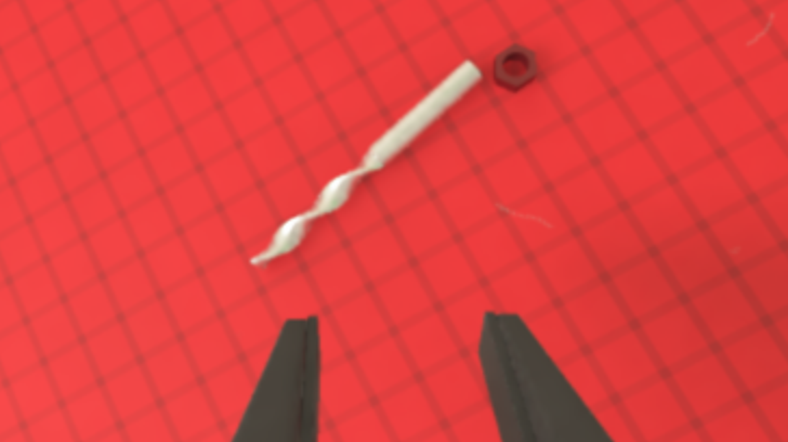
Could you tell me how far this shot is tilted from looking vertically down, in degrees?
about 9 deg

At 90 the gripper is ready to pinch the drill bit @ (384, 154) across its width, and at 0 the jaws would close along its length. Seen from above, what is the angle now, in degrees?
about 40 deg

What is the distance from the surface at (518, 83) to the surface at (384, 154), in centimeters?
about 5 cm

